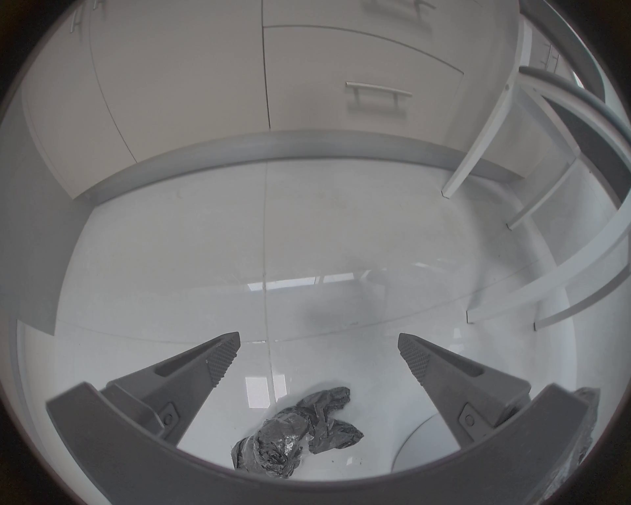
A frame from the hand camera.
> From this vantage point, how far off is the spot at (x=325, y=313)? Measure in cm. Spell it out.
Twenty-six centimetres.
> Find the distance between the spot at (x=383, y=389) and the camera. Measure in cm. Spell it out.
Twenty centimetres.
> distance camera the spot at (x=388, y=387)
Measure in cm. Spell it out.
Twenty centimetres.
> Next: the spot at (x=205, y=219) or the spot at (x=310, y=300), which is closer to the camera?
The spot at (x=310, y=300).
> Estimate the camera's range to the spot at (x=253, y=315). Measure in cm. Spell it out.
Twenty-five centimetres.
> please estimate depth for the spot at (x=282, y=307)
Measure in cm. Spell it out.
Twenty-six centimetres.
